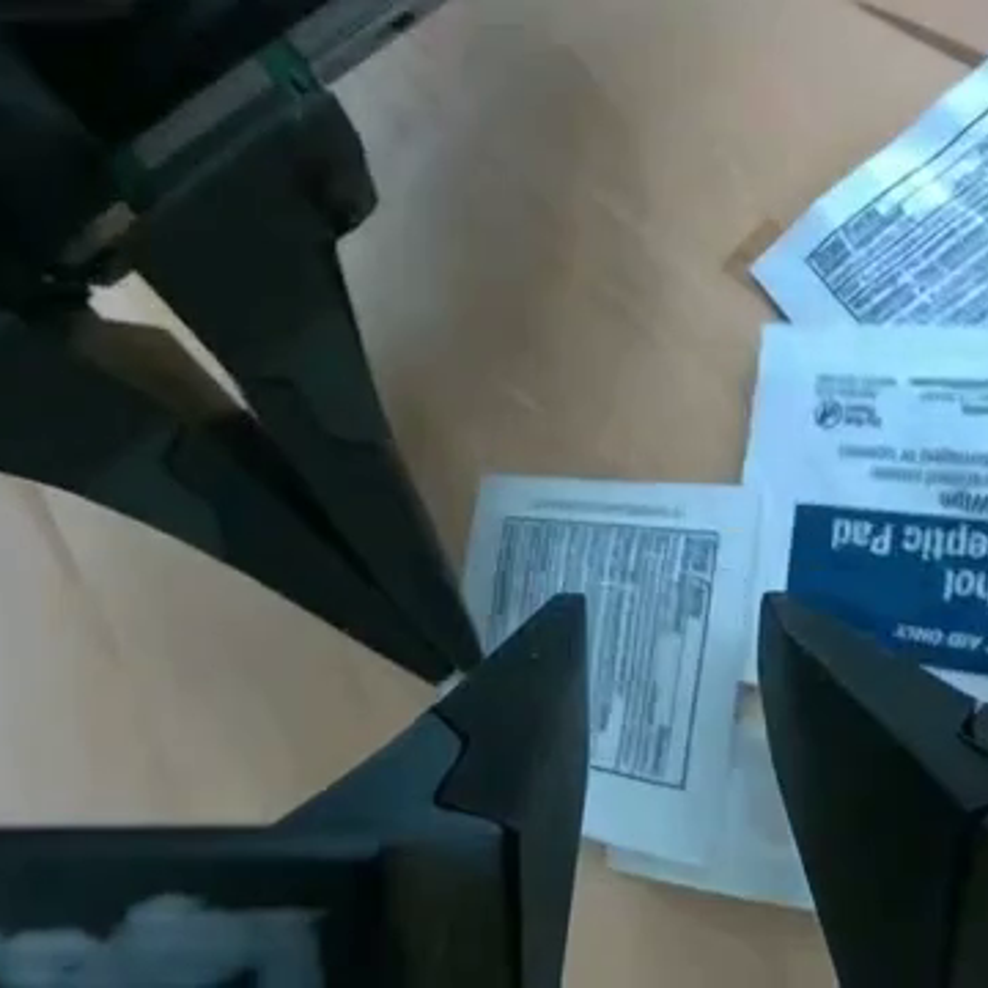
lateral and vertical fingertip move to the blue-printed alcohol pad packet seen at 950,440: right by 3.4 cm and up by 2.1 cm
